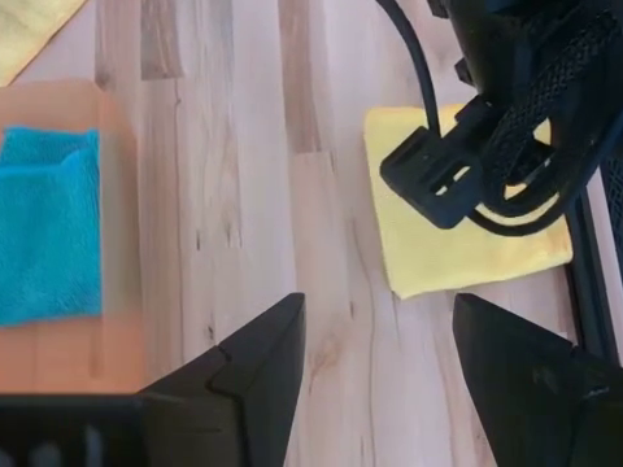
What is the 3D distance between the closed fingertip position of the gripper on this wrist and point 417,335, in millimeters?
251

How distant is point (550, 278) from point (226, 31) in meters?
0.367

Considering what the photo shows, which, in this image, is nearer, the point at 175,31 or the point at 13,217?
the point at 13,217

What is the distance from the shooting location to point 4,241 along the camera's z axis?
1.177 ft

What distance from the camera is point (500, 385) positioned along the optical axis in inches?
3.08

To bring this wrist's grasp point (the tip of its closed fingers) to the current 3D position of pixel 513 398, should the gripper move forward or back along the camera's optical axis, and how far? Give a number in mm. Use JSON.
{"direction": "back", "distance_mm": 34}

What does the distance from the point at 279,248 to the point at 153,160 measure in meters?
0.140

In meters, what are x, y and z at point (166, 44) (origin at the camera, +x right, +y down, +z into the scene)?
(-0.135, -0.177, 0.404)

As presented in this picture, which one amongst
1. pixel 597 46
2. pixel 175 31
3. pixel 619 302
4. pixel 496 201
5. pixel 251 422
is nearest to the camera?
pixel 251 422

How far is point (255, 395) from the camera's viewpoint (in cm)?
6.4

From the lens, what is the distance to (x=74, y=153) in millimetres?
344

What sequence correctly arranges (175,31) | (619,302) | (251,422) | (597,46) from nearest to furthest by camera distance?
(251,422) → (597,46) → (619,302) → (175,31)

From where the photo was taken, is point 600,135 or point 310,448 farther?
point 310,448

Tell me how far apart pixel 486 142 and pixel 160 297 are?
287 millimetres

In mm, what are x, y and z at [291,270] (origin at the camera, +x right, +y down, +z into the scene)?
(-16, 31, 358)

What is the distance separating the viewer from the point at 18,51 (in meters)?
0.412

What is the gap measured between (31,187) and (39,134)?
46 mm

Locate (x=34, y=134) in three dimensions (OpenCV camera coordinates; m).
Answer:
(-0.234, -0.084, 0.372)

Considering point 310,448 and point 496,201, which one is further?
point 310,448

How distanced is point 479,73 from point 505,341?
0.494 feet

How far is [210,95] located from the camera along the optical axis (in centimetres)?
39.2

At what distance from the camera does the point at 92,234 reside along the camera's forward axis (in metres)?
0.338

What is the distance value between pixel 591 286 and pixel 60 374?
438 mm

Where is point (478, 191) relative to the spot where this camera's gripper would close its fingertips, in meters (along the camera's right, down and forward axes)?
(0.059, -0.038, 0.081)

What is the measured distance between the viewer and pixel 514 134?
18.5 cm

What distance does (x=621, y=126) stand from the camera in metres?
0.160

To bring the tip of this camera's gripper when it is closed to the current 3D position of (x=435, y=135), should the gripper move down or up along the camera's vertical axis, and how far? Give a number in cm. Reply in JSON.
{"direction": "up", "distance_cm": 6.8}
